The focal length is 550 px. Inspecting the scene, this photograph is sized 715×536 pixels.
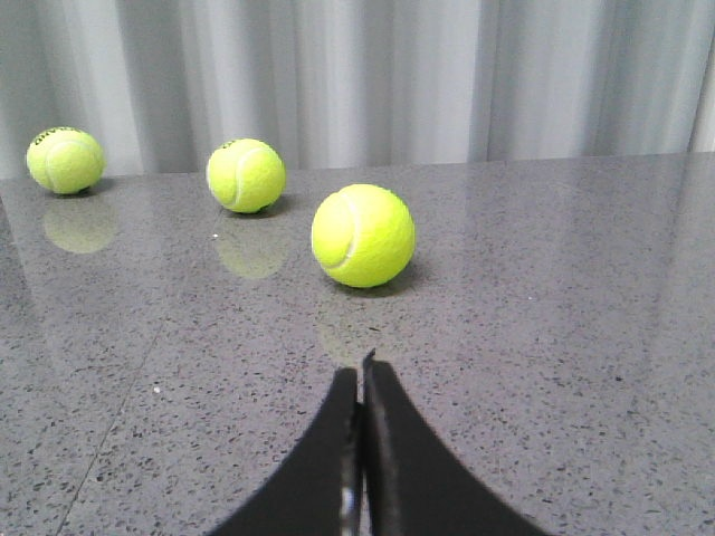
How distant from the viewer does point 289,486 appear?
0.072 metres

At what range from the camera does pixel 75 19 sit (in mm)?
574

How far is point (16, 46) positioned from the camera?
58.9cm

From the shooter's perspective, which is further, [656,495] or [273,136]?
[273,136]

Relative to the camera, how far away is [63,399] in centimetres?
26.0

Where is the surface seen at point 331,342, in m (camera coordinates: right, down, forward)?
(-0.012, 0.047, 0.299)

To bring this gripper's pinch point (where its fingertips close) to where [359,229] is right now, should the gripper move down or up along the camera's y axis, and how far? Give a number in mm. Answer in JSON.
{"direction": "up", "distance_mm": 47}

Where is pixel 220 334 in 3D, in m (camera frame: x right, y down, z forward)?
(-0.075, 0.044, 0.309)

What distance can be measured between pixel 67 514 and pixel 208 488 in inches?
1.95

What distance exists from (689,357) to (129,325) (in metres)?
0.304

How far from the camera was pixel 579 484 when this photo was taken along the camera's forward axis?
8.24 inches

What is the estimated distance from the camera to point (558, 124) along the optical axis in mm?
656

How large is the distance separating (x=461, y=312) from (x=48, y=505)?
0.223 m

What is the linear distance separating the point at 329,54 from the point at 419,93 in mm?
111

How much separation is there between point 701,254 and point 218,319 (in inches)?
13.38

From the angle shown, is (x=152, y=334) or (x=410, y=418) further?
(x=152, y=334)

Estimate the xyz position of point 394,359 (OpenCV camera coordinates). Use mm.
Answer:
(21, 54, 284)

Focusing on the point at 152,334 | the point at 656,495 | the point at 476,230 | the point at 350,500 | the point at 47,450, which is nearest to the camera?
the point at 350,500

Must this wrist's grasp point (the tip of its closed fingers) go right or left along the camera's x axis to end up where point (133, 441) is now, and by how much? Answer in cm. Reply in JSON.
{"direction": "left", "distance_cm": 9.6}

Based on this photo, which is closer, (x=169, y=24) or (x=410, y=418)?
(x=410, y=418)

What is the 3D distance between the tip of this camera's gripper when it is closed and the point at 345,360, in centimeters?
16.9

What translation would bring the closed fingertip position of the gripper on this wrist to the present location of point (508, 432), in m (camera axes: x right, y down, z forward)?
(0.063, 0.043, 0.118)

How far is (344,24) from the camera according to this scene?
23.13 inches

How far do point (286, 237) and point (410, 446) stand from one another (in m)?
0.366

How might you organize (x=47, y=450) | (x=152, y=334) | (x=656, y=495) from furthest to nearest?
(x=152, y=334), (x=47, y=450), (x=656, y=495)

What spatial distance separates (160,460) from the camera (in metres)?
0.223

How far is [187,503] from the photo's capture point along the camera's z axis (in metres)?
0.204
